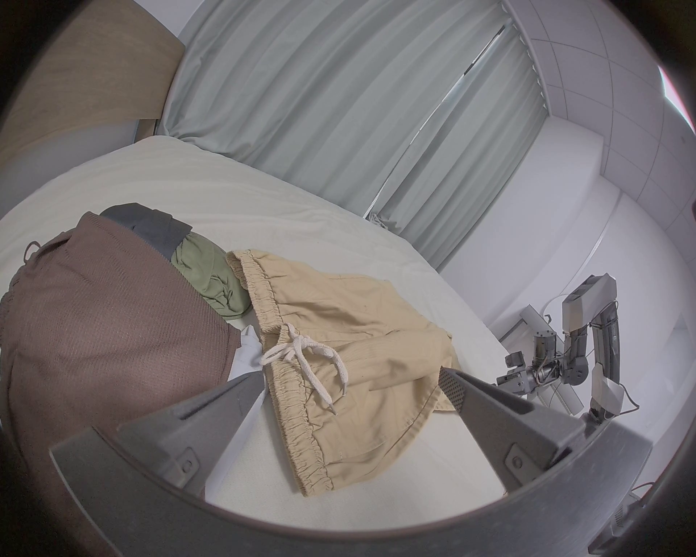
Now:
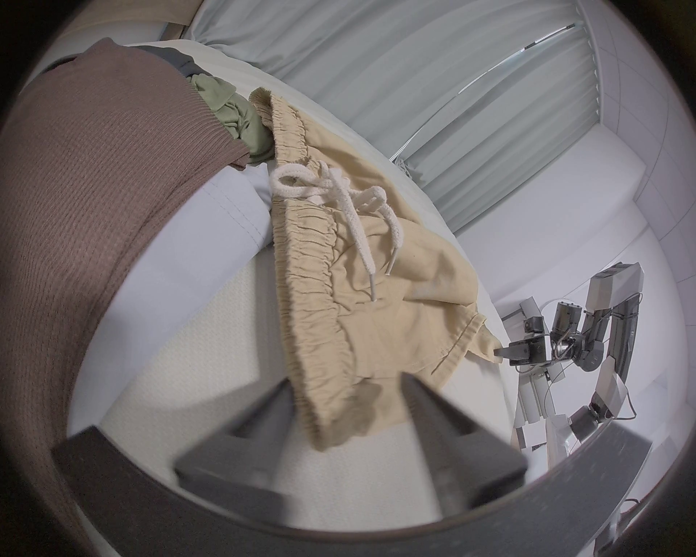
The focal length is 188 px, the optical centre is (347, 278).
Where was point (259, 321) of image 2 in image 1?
[272, 440]
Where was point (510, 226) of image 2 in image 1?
[490, 245]
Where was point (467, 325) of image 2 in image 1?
[430, 395]
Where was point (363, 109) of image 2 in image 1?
[330, 178]
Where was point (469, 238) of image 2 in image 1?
[454, 267]
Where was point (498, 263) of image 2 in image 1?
[488, 282]
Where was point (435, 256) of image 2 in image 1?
[384, 363]
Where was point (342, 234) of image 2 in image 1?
[308, 386]
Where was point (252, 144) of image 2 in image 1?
[238, 307]
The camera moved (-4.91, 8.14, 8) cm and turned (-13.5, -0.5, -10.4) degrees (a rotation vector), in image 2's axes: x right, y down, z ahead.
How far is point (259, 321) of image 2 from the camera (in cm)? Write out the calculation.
In image 1: (272, 440)
Lens distortion: too large to triangulate
Depth: about 8.8 cm
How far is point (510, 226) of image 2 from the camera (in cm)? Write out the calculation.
In image 1: (490, 245)
Lens distortion: too large to triangulate
Depth: about 161.5 cm
